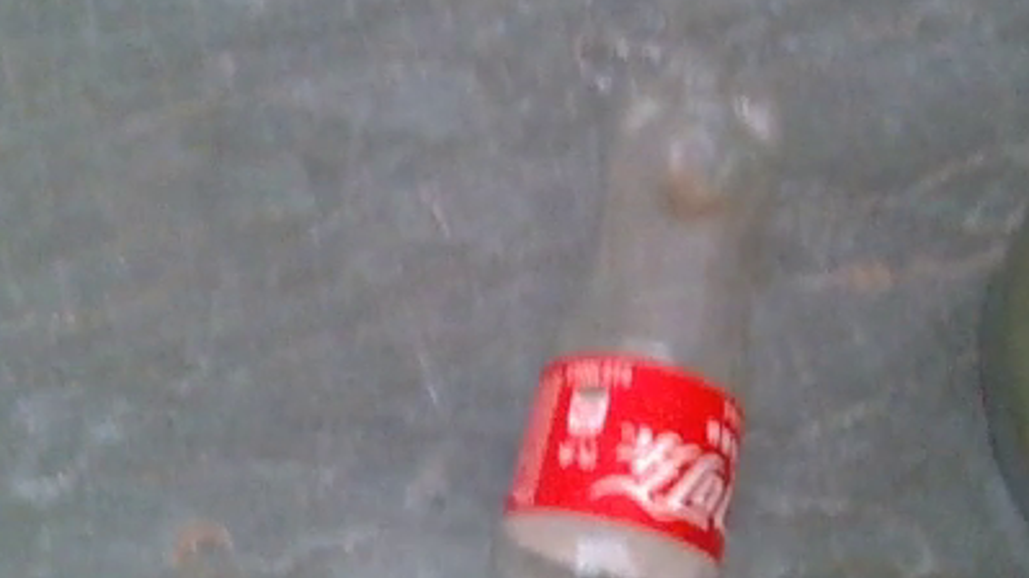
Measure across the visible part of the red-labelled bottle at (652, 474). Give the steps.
Physical span ≈ 5.6 cm
Endpoints: (525, 449), (730, 490)
Apparent span = sqrt((730 - 525)^2 + (490 - 449)^2) = 209 px
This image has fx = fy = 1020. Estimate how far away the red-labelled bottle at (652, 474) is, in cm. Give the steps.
Depth = focal length * physical span / apparent span = 1020 * 5.6 / 209 = 27.3 cm
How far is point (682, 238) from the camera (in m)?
0.315
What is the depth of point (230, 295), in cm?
36.2
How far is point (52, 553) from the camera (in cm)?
32.2
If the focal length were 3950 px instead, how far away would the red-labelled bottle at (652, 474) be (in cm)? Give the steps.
Depth = focal length * physical span / apparent span = 3950 * 5.6 / 209 = 105.8 cm
